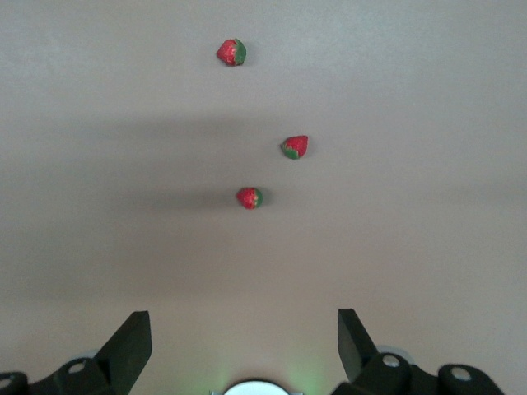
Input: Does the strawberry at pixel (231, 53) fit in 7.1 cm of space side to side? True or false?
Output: True
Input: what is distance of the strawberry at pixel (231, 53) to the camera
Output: About 38.9 cm
